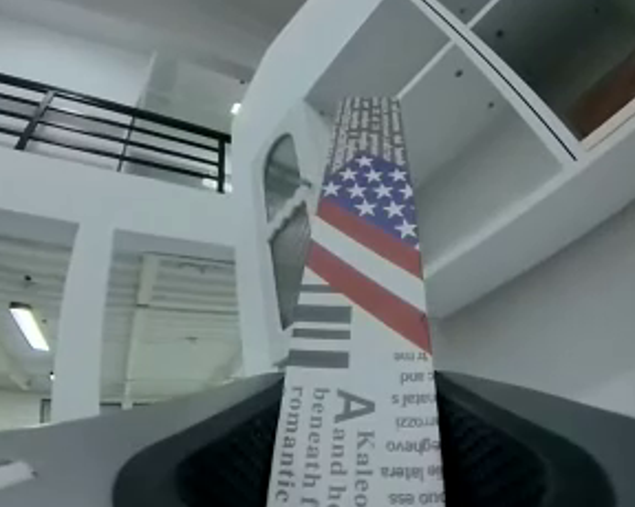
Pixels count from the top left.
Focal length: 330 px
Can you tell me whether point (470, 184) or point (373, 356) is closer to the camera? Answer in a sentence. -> It's point (373, 356).
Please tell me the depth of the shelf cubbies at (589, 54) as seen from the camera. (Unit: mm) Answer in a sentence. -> It's roughly 459 millimeters from the lens.
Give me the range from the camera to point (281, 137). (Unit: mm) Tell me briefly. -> Maybe 945 millimeters.
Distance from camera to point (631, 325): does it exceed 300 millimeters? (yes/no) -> yes
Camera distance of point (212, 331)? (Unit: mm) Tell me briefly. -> Looks like 4082 millimeters.
